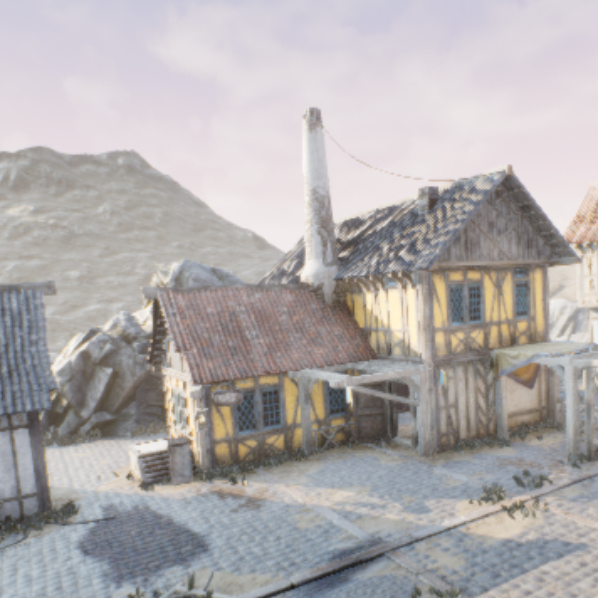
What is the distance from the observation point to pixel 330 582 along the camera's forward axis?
30.9 ft

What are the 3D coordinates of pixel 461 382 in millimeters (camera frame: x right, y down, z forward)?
(5357, 2773, 17017)

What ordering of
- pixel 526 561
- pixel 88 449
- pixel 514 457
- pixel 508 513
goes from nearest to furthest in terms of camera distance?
pixel 526 561 → pixel 508 513 → pixel 514 457 → pixel 88 449

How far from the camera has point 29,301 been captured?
15447 mm

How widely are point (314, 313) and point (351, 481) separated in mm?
6840

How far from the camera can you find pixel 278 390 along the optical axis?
57.4 ft

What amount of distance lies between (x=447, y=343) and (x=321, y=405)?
4774 mm

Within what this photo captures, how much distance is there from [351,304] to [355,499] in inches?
334

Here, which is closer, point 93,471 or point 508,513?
point 508,513

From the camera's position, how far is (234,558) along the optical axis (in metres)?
10.7

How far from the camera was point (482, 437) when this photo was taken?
56.2 ft

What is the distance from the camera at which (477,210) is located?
17161 mm

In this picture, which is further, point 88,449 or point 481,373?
point 88,449

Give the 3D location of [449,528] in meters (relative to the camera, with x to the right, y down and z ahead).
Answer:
(3.27, 4.99, 10.95)

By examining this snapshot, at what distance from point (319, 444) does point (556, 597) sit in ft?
34.8

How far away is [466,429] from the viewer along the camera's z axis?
17.1 meters

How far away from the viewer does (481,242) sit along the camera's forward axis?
677 inches

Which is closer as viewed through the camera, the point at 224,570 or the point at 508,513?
the point at 224,570

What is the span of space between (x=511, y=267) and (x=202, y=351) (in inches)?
421

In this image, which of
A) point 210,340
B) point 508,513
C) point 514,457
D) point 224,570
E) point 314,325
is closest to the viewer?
point 224,570

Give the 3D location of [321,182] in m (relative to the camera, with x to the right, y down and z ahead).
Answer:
(0.94, -4.22, 20.52)

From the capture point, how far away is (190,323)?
17.4 metres

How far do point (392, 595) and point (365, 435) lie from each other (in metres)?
9.69
